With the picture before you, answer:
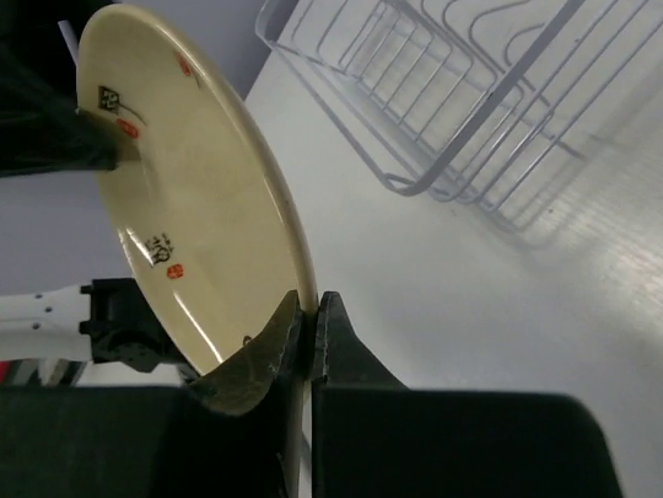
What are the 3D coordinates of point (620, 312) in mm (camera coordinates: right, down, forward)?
(162, 36, 268)

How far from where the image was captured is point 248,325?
0.616ft

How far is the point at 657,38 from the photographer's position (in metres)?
0.289

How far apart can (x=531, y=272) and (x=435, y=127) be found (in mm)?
158

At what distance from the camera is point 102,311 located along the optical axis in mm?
476

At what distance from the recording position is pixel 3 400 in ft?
0.109

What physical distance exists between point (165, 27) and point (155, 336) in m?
0.408

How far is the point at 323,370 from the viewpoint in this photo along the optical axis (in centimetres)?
8.5

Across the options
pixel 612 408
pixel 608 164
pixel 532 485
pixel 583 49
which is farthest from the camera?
pixel 583 49

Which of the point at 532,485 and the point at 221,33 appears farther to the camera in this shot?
the point at 221,33

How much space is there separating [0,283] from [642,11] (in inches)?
34.07

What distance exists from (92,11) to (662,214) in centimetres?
31.7

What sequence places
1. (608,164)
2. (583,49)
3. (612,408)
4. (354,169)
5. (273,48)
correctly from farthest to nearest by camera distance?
(273,48) > (354,169) > (583,49) > (608,164) > (612,408)

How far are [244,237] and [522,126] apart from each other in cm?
25.8

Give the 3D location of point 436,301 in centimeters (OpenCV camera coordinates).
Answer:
(7.9, 4.1, 36.3)

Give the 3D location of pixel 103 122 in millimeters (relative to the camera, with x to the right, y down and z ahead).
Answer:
(-94, -51, 195)

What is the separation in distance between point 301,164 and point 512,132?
26.3cm

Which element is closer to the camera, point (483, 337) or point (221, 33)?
point (483, 337)

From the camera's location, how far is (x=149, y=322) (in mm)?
489

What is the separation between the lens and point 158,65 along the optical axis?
15.6 centimetres

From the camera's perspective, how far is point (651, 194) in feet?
0.889

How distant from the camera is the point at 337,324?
0.363 feet

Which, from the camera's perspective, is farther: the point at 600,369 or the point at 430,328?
the point at 430,328
